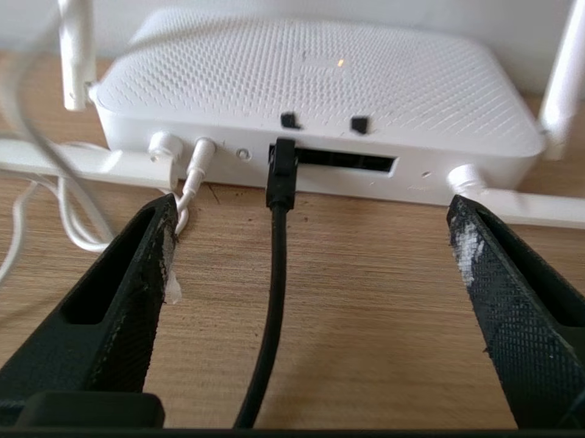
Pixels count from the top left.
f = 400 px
### How far does the camera sit from the spot at (511, 90)? In meters, please. Just the number.
0.213

### Can you tell how far the spot at (499, 159) is from the camera? In meters, please. Just the number.
0.182

### Work out how far the spot at (409, 352) is from the camera's viewpoint. In meters, please. Just the number.
0.148

### Tell me how far it is between the spot at (149, 49) and the spot at (499, 159). In meters, please. Just the number.
0.179

### Tell me if the spot at (567, 222) is beyond 0.085m from the camera. Yes or no?
yes

### Report the depth value at the spot at (315, 186). In meters, please. Just the number.
0.195

### Measure the spot at (511, 90) to the spot at (567, 222), straight line. In meters, please. Just the number.
0.078

### What's the distance to the spot at (149, 49) from the camera position? In meters, please. Just the number.
0.205

